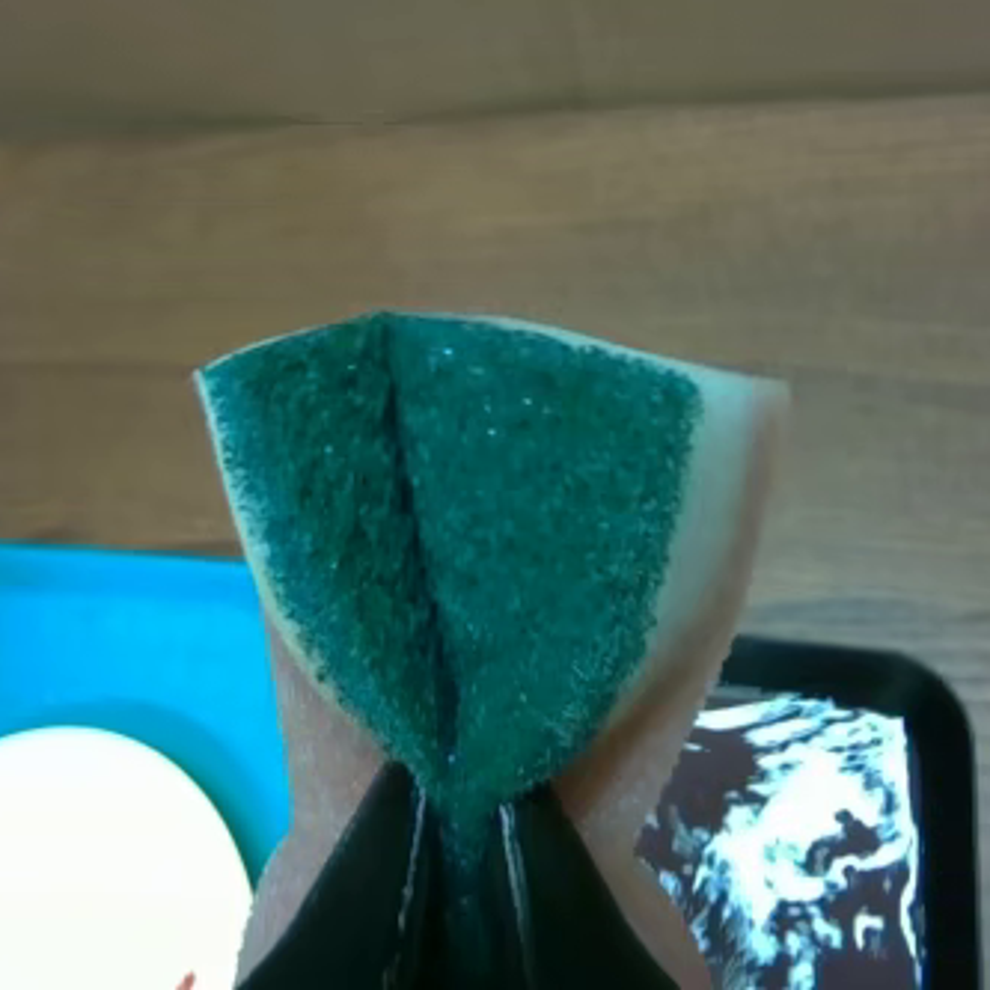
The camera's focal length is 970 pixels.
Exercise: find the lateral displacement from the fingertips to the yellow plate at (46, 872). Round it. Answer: Left 0.16 m.
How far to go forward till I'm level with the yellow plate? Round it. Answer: 0.19 m.
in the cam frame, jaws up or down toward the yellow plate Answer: Down.
